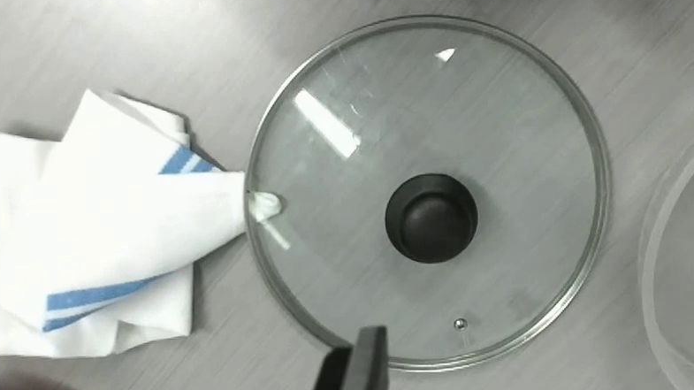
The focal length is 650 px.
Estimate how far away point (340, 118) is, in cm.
42.2
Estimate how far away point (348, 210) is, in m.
0.443
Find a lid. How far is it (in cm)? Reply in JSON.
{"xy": [511, 134], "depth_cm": 43.2}
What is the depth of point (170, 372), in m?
0.477
